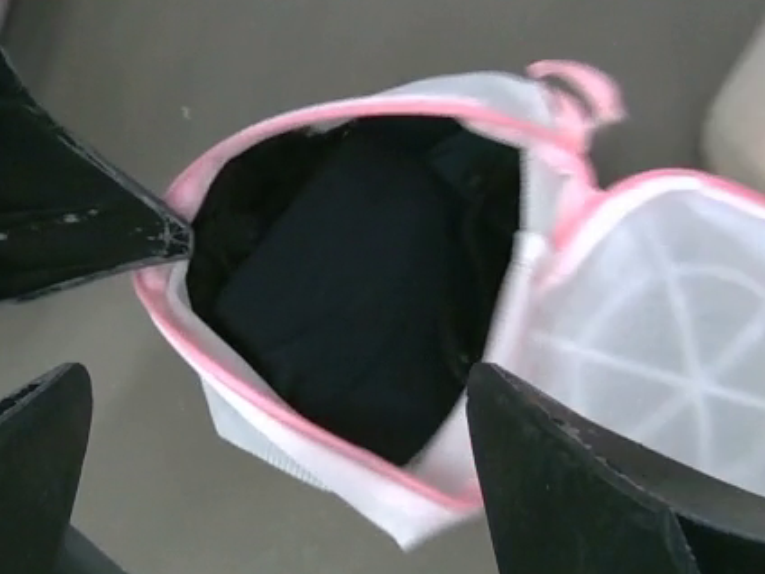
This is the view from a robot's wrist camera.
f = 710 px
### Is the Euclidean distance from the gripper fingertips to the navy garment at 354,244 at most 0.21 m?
Yes.

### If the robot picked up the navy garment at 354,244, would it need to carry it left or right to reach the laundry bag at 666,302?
Right.

